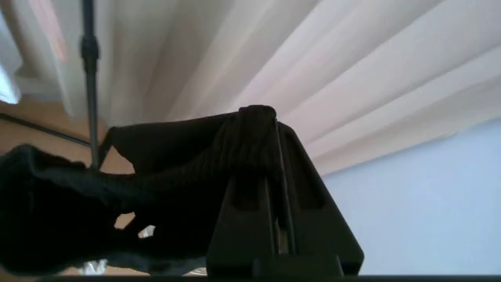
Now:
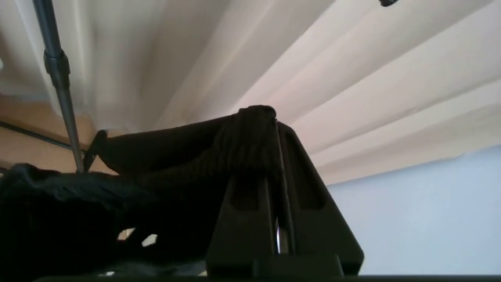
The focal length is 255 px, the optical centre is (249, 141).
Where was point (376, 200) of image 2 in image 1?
[376, 186]
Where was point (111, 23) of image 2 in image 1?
[130, 19]
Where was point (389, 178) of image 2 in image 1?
[388, 164]
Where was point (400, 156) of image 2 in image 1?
[397, 141]
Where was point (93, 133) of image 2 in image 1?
[105, 129]
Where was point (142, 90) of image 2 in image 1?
[153, 86]
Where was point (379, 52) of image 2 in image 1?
[373, 38]
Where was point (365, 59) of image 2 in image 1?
[361, 45]
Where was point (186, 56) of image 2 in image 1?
[198, 49]
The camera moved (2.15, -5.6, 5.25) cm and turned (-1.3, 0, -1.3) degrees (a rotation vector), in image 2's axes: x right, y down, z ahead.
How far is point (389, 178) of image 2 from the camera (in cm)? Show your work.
Match in image 1: (388, 164)
Lens distortion: small
Corrected for the turn = (388, 164) rotated by (1.3, 0, 1.3) degrees = (387, 161)
Shift in y = 161 − 178 = -17 px
Pixels from centre = 161 − 141 = 20 px
Depth = (focal length × move down − pixels from centre × move ahead) / shift = (255 × (-5.6) − 20 × 5.25) / (-17) = (-1428 − 105) / (-17) = -1533 / (-17) = 90.2 cm
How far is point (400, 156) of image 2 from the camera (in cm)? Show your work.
Match in image 1: (397, 141)
Lens distortion: small
Corrected for the turn = (397, 141) rotated by (1.3, 0, 1.3) degrees = (397, 139)
Shift in y = 139 − 156 = -17 px
Pixels from centre = 139 − 141 = -2 px
Depth = (focal length × move down − pixels from centre × move ahead) / shift = (255 × (-5.6) − (-2) × 5.25) / (-17) = (-1428 − (-10.5)) / (-17) = -1417.5 / (-17) = 83.4 cm
